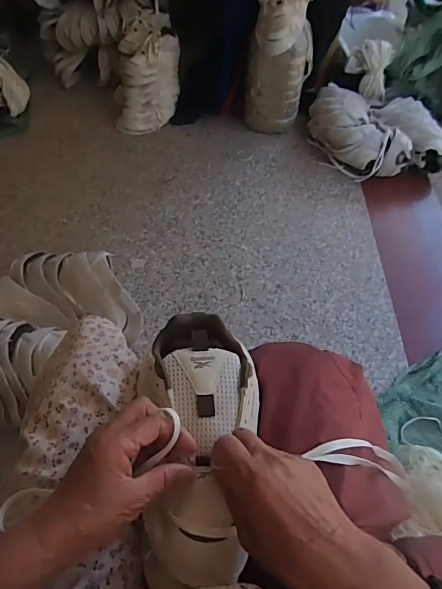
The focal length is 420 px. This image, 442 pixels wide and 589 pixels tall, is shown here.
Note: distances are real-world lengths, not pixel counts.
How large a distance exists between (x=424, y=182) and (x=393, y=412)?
841 mm

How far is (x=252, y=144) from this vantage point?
4.680ft

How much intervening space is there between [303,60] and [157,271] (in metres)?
0.837

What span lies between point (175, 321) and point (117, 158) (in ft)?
3.431

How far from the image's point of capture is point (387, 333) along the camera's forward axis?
100.3 centimetres

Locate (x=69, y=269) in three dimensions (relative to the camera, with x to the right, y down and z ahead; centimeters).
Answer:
(-33.1, -5.6, 91.1)

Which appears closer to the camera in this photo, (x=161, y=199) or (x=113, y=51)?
(x=161, y=199)

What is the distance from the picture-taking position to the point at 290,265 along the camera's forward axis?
3.661 feet

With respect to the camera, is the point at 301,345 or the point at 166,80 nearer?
the point at 301,345

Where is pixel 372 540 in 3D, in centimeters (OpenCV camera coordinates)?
(10.1, 16.4, 29.6)

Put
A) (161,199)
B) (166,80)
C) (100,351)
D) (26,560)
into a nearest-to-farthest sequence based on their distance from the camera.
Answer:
(26,560)
(100,351)
(161,199)
(166,80)

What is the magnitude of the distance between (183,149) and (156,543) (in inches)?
48.67

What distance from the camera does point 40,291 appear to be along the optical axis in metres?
0.889

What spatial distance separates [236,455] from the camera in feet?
1.047

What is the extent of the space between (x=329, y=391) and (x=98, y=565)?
0.264 metres

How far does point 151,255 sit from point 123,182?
31.7 centimetres

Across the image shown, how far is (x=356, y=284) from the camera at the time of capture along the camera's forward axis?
3.570 ft

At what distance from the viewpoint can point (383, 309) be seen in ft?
3.417

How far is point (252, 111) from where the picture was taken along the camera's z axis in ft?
4.638

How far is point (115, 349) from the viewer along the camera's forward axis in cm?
45.3

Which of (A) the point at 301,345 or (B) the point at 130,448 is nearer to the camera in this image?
(B) the point at 130,448

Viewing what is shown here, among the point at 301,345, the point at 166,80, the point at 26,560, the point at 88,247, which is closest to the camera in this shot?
the point at 26,560

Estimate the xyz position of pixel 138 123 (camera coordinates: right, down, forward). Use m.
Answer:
(-0.283, -0.583, 1.415)
